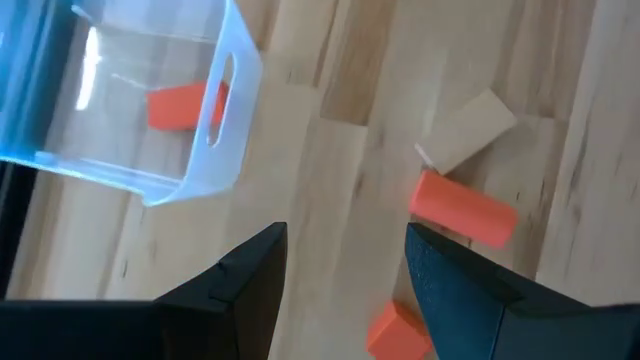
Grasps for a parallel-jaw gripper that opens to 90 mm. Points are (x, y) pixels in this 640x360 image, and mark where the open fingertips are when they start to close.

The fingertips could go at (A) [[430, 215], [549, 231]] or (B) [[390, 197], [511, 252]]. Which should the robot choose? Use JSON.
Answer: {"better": "B", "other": "finger_hits_object"}

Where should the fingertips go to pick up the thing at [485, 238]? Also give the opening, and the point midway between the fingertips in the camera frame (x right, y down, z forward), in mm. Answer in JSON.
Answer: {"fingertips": [[440, 243], [472, 174]], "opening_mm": 51, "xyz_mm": [90, 17, 218]}

